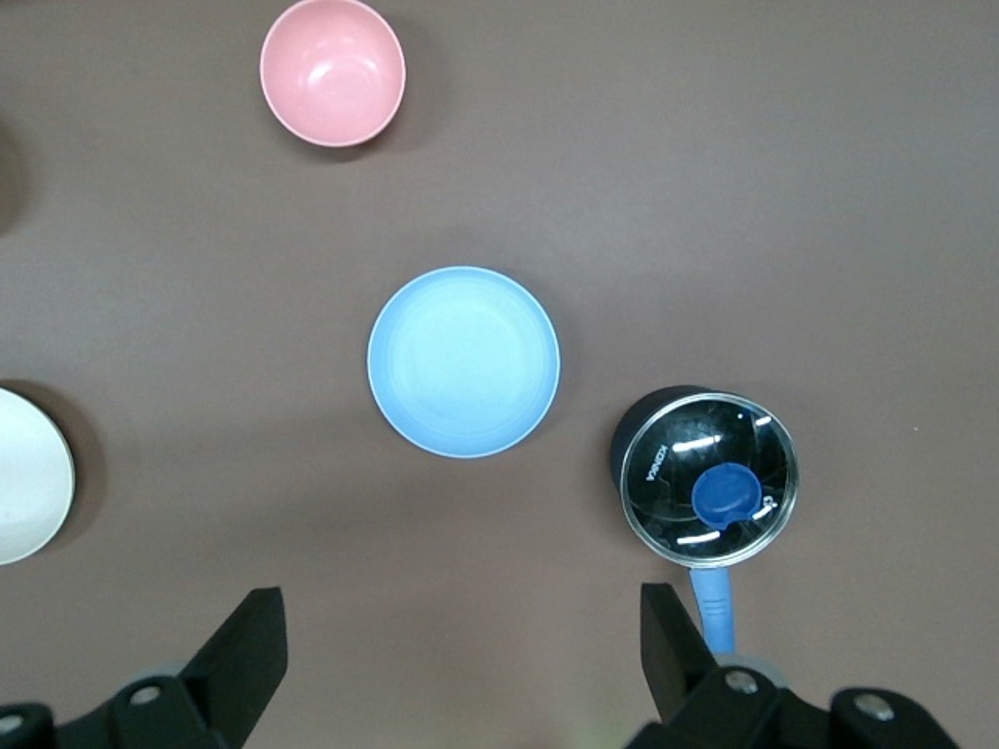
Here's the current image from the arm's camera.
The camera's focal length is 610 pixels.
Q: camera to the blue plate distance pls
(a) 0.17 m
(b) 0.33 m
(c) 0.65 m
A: c
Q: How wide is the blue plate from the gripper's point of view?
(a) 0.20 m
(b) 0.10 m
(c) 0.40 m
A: a
